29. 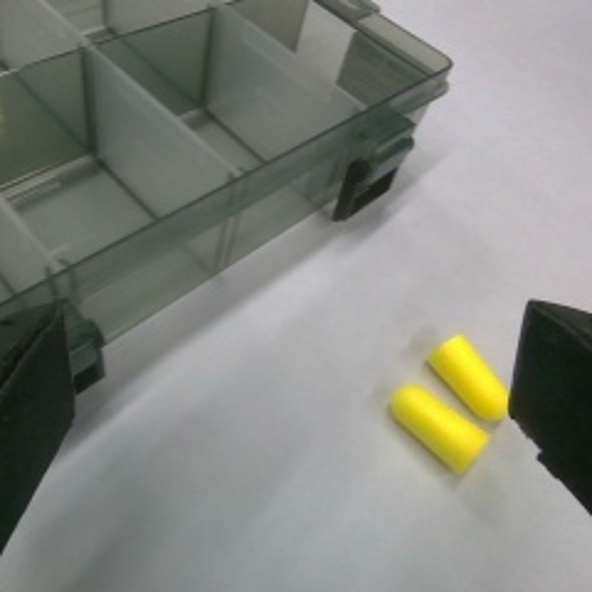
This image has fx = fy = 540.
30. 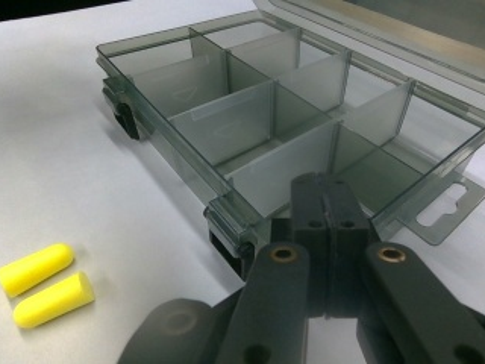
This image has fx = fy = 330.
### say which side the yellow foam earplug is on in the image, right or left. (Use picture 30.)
left

